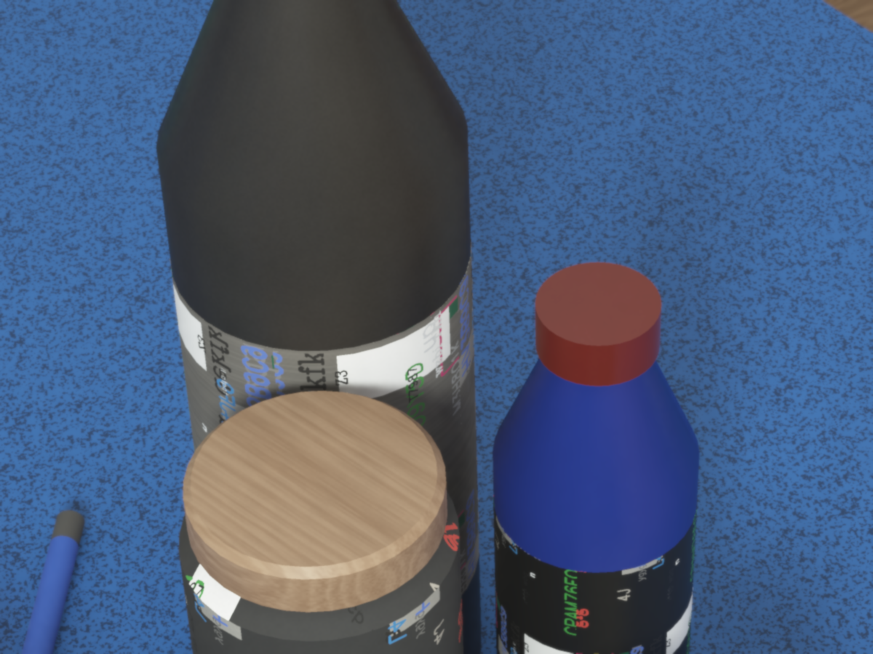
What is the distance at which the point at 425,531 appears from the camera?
0.606 meters

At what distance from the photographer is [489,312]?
0.872 metres

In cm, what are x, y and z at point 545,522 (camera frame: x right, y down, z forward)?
(2.7, 4.8, 64.6)

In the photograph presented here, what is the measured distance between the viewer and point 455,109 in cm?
63.9

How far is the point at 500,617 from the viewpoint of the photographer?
0.690 m

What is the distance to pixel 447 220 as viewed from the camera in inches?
25.01

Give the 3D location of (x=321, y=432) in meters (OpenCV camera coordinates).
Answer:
(-0.027, 0.025, 0.628)

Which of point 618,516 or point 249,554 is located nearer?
point 249,554

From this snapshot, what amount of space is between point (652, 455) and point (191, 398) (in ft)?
0.405

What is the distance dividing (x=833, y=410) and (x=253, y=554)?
0.289 meters

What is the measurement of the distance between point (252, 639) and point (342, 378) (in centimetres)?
7.2

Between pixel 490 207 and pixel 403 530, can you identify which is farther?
pixel 490 207

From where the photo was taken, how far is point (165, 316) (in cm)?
87.6

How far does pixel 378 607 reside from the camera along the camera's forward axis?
1.996 feet

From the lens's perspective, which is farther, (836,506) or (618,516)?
(836,506)

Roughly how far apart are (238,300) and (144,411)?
216mm

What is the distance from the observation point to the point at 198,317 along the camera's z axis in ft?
2.133
